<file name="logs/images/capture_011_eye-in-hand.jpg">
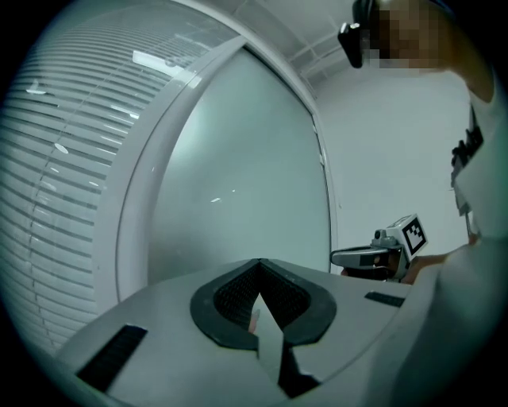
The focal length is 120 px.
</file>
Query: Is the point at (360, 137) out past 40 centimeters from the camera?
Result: yes
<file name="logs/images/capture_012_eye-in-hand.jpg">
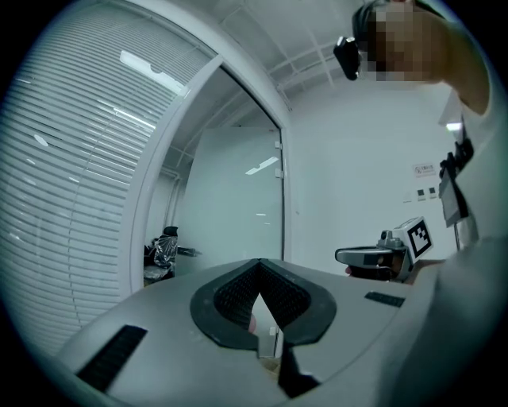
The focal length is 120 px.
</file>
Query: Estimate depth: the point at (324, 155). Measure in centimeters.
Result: 110.0
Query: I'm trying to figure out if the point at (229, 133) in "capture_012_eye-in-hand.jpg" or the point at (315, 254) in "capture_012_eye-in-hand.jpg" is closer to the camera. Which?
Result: point at (315, 254) in "capture_012_eye-in-hand.jpg"
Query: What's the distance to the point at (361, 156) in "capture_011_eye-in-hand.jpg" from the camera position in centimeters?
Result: 80.5
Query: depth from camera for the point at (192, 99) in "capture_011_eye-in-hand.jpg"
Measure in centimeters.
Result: 18.5
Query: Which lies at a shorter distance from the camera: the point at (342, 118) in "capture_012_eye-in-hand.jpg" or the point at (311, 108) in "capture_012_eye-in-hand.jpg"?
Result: point at (342, 118) in "capture_012_eye-in-hand.jpg"
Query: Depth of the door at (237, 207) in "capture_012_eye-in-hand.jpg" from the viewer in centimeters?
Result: 92.2
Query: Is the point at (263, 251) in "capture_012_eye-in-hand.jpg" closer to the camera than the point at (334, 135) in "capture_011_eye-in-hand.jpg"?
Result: yes
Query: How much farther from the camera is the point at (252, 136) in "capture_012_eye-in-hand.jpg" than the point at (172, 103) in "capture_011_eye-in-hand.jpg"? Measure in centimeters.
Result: 97.4
